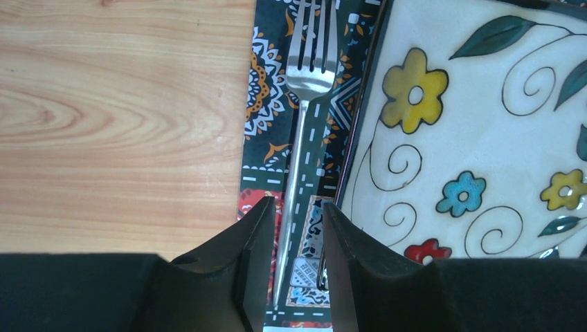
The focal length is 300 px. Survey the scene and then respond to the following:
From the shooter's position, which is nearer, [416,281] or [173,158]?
[416,281]

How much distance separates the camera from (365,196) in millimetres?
203

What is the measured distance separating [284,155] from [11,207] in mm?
182

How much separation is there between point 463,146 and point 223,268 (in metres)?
0.19

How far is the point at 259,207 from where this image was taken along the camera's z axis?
0.13 meters

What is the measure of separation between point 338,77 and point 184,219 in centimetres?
14.2

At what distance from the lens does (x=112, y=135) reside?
0.18 m

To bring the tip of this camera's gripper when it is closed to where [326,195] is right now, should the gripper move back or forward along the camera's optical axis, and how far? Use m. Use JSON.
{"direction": "forward", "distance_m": 0.062}

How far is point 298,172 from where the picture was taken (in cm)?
20.0

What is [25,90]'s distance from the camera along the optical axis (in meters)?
0.17

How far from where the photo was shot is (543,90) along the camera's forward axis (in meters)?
0.19

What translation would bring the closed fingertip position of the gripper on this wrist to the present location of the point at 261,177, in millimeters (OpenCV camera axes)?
(-24, -13, 51)

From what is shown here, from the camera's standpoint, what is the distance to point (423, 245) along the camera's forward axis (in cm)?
22.4

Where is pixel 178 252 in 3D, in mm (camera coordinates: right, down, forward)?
(-88, 62, 219)

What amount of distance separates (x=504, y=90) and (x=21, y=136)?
29.8 cm

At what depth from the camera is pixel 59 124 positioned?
0.18m

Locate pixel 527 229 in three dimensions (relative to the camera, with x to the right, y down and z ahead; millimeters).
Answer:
(178, 47, 229)

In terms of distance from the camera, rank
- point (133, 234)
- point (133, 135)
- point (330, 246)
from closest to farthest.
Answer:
point (330, 246)
point (133, 135)
point (133, 234)

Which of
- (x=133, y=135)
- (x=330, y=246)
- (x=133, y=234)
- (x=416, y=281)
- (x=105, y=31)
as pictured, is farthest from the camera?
(x=133, y=234)

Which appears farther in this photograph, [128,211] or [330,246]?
[128,211]

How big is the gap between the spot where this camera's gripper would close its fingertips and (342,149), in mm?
67

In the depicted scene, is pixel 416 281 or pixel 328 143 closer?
pixel 416 281

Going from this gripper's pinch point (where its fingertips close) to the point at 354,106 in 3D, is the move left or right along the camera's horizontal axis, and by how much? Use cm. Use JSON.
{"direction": "right", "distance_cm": 3.6}

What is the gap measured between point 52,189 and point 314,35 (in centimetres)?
19.2

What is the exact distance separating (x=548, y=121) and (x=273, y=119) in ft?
0.60

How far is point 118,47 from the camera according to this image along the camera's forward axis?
0.544 feet

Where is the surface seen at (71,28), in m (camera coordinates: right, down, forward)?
(-0.124, -0.076, 0.160)
